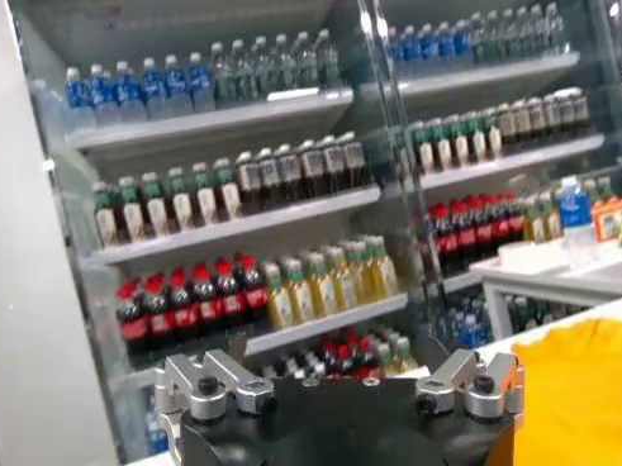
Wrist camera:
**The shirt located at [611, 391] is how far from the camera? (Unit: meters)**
0.43 m

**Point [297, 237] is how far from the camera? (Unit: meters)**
1.61 m

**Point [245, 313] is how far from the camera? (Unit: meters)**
1.24 m

